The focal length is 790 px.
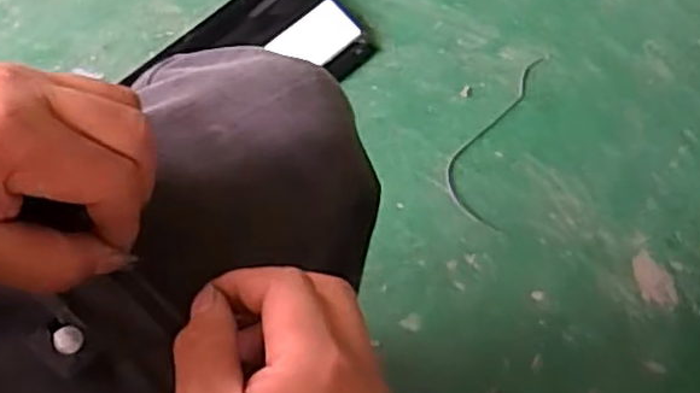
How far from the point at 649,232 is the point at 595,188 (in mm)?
92

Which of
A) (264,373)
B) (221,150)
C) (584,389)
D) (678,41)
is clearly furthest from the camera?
(678,41)

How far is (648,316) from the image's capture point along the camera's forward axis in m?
1.02

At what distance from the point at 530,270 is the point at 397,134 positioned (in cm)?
26.5

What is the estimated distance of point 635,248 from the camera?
106.2cm

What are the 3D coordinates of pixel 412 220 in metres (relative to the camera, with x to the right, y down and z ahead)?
(0.084, 0.032, 1.071)

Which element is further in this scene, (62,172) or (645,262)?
(645,262)

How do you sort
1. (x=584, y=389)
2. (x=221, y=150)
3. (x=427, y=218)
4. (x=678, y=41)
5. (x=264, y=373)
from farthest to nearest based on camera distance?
(x=678, y=41)
(x=427, y=218)
(x=584, y=389)
(x=221, y=150)
(x=264, y=373)

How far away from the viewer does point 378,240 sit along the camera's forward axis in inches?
41.62

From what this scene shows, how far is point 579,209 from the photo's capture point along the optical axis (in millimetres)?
1080

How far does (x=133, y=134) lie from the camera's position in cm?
32.5

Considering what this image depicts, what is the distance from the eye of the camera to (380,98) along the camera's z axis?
1.15 metres

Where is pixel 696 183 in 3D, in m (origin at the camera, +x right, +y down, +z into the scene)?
(0.483, -0.018, 1.099)

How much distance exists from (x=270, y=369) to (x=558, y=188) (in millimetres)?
856

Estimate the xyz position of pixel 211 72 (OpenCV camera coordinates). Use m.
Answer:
(-0.075, -0.068, 0.430)

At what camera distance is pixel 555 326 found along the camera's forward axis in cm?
101.0

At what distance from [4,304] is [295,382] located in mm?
149

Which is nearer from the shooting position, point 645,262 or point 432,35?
point 645,262

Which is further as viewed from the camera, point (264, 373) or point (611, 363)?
point (611, 363)

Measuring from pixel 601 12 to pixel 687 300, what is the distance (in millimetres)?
459

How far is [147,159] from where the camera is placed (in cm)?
33.7

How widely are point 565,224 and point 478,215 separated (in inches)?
4.63

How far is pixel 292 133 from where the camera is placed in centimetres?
41.0
